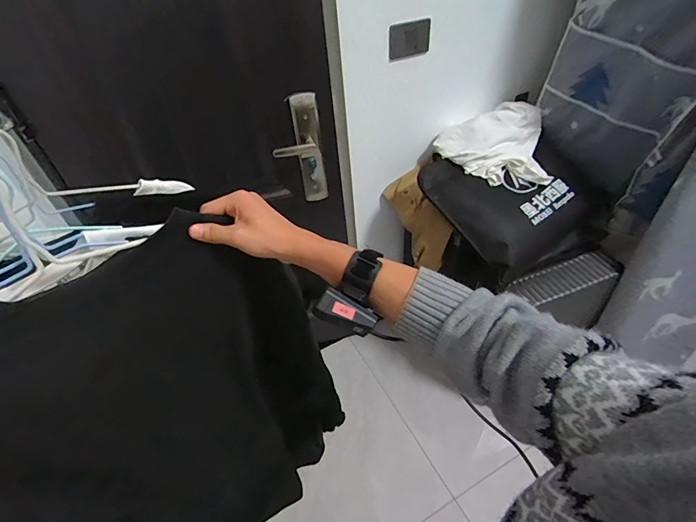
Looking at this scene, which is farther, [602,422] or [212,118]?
[212,118]

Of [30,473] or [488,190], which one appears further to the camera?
[488,190]

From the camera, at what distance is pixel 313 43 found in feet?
3.30

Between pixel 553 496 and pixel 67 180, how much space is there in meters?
1.22

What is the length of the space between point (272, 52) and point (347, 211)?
540 millimetres

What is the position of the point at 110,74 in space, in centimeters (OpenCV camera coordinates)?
(-59.2, -46.7, 96.2)

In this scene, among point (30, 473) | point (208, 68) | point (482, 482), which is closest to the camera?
point (30, 473)

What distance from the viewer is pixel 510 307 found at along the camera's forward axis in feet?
1.30

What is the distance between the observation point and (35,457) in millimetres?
429

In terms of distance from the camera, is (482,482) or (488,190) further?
(482,482)

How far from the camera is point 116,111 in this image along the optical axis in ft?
3.33

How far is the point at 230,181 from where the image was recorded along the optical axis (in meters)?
1.21

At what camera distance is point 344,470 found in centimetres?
145.4

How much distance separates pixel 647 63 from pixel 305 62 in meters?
0.89

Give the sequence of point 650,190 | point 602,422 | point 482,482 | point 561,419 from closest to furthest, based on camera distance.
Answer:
1. point 602,422
2. point 561,419
3. point 650,190
4. point 482,482

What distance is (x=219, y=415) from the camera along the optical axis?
1.888ft

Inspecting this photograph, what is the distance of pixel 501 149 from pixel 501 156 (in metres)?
0.02

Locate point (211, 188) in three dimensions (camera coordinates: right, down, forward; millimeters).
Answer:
(-427, -227, 1203)

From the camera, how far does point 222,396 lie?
1.850 feet

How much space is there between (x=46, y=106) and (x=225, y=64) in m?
0.44

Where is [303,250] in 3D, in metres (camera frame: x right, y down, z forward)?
(-0.051, -0.012, 0.436)

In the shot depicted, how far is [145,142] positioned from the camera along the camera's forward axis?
1.08m

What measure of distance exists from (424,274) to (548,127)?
45.91 inches
